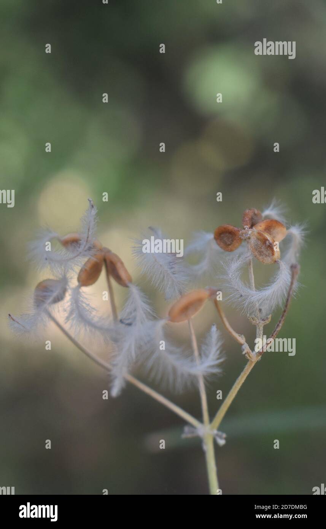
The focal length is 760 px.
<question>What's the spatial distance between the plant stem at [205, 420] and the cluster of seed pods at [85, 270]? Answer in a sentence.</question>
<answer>That's roughly 1 in.</answer>
